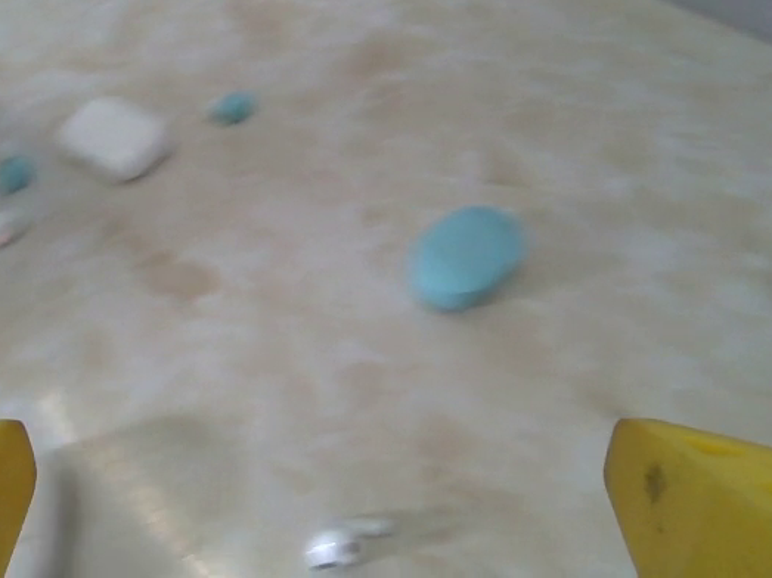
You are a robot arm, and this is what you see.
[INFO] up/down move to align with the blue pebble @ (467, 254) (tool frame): down 6 cm
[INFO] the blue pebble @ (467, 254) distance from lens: 28 cm
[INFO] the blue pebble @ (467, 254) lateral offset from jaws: right 7 cm
